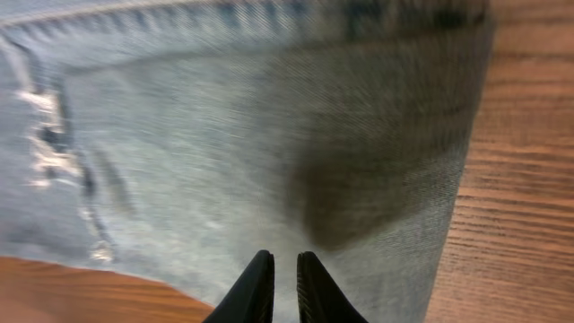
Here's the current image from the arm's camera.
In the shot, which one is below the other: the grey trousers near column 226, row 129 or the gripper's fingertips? the gripper's fingertips
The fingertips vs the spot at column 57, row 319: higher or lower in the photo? higher
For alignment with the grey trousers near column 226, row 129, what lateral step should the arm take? left: 2.8 cm
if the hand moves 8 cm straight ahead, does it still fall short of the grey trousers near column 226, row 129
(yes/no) no
